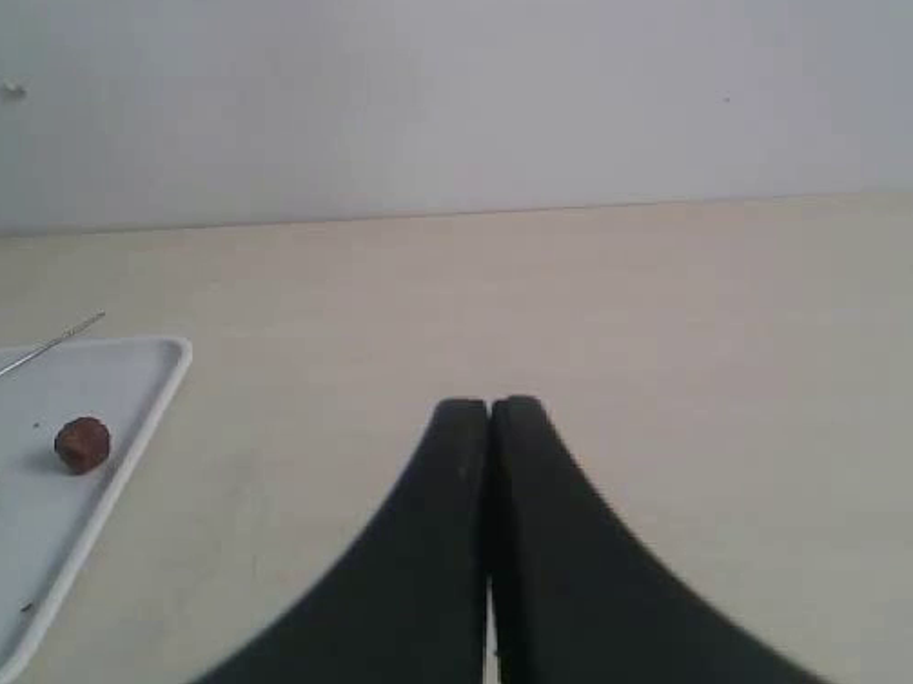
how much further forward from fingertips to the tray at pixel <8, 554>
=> Around 8.9 in forward.
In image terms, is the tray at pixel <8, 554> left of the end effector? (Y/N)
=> Y
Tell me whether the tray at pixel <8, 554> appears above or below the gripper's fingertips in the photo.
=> The tray at pixel <8, 554> appears below the gripper's fingertips in the photo.
